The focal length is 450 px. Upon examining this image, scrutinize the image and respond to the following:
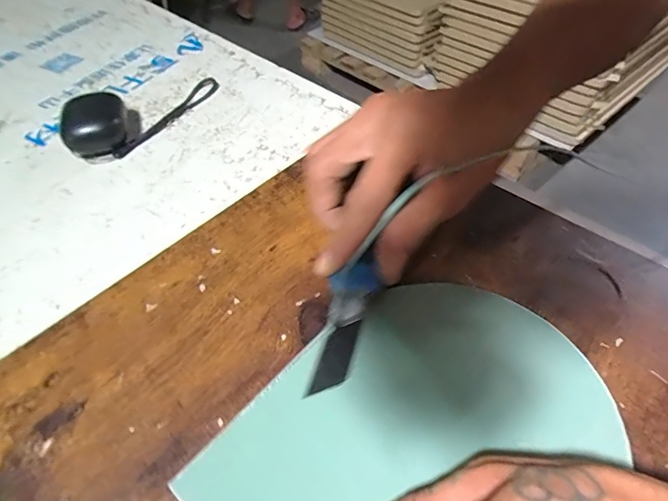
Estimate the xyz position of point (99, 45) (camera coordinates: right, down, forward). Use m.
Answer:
(-0.259, -0.226, 0.497)

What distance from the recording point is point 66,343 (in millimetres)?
249

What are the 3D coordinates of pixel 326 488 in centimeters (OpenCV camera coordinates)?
(-0.3, 9.9, 18.8)

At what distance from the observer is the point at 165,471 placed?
0.671ft

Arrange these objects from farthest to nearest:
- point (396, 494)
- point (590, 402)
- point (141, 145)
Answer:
point (141, 145)
point (590, 402)
point (396, 494)

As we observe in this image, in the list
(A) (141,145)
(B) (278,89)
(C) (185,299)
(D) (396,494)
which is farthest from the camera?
(B) (278,89)

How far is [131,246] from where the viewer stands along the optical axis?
296 mm

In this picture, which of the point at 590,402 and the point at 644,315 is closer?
the point at 590,402

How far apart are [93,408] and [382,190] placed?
182 mm

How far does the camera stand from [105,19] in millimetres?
545

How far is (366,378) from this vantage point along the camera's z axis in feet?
0.70

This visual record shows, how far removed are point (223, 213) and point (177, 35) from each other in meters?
0.31

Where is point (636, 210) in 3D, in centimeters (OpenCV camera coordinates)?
(120.3, -16.0, 178.6)

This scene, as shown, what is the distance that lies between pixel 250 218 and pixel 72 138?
0.530ft

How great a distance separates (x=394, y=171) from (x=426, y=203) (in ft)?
0.08

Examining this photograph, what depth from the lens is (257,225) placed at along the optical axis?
302mm

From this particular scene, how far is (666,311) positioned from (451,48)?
169.5 centimetres

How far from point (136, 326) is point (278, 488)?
0.12 metres

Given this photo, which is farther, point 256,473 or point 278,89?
point 278,89

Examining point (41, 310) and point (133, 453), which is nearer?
point (133, 453)

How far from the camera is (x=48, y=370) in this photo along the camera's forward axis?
239 mm

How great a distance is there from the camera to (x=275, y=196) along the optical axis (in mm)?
321

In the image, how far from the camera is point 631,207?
178.9 centimetres
